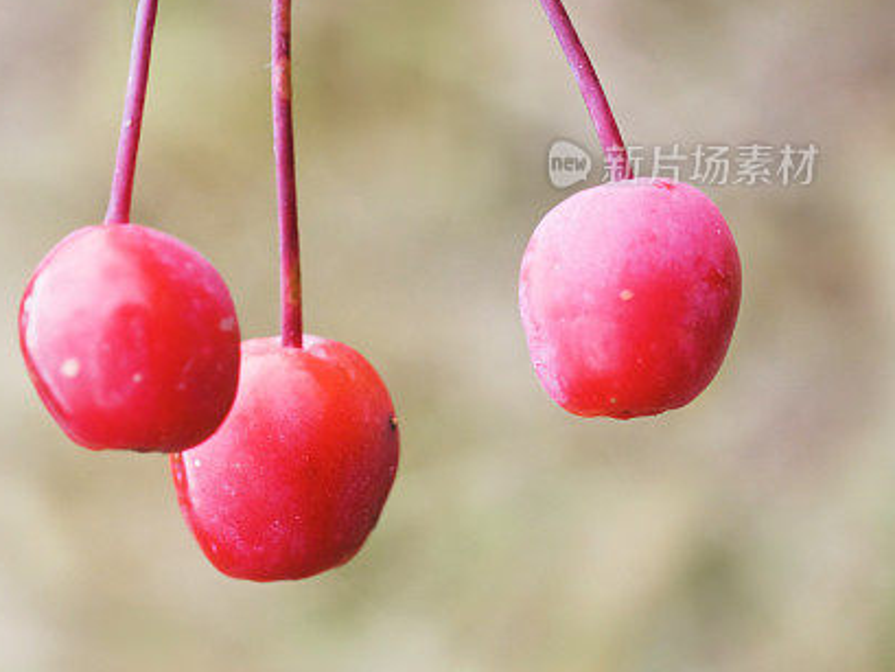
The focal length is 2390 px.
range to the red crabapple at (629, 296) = 11.5 cm
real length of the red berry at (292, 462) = 1.3 cm
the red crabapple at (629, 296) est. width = 1.1 cm
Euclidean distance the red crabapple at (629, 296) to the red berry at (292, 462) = 1.8 cm
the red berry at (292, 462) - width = 0.9 cm
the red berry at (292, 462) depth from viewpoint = 11.7 cm
